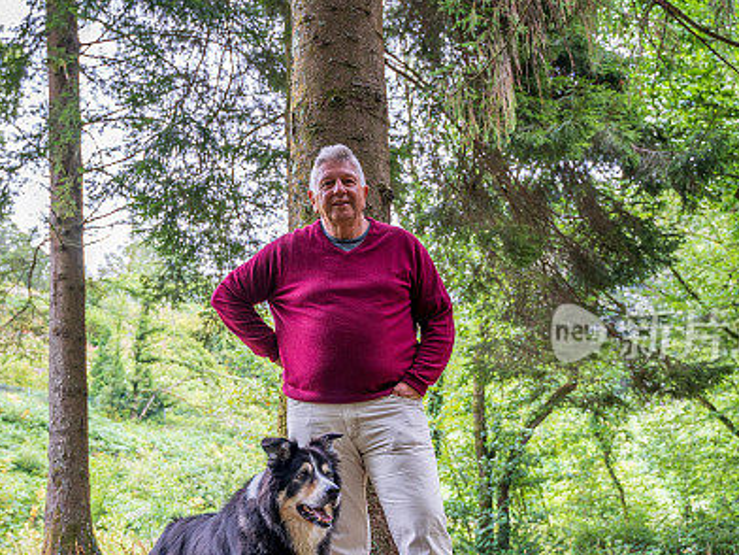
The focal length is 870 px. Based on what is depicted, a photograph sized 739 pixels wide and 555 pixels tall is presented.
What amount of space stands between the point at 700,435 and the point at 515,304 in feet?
27.1

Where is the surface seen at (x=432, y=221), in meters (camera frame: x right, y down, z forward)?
(0.68, -0.62, 10.28)

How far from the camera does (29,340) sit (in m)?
12.5

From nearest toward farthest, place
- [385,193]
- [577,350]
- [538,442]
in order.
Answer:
[385,193]
[577,350]
[538,442]

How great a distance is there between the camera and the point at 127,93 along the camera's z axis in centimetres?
956

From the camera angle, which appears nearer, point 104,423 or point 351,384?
point 351,384

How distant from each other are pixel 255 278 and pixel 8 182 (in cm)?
678

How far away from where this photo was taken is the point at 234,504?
3.87m

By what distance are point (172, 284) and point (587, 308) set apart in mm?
5290

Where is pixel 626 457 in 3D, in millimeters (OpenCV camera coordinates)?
(5439, 3931, 19881)

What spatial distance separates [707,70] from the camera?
1576cm

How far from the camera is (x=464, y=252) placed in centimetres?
1083

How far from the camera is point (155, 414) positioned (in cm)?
2666

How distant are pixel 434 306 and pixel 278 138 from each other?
5.78m

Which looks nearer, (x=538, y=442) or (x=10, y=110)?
(x=10, y=110)

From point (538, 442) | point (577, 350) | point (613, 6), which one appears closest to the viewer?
point (613, 6)

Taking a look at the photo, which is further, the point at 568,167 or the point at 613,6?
the point at 568,167

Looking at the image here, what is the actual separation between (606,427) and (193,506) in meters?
8.23

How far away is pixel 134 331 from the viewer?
24632mm

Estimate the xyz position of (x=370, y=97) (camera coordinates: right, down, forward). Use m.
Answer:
(-0.02, -1.05, 5.28)

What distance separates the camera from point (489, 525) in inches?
639

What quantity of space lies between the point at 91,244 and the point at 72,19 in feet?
8.58

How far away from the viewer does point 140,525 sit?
16.2 m
